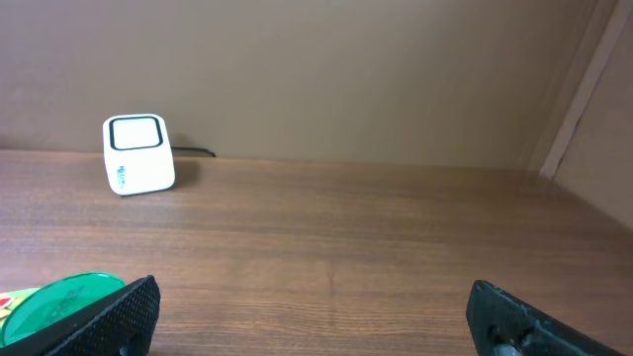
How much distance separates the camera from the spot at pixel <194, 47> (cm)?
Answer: approx. 53.6 cm
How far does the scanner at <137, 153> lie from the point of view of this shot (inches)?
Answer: approx. 18.4 in
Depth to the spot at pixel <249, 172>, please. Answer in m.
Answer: approx. 0.572 m
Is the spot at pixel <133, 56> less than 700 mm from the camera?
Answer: yes
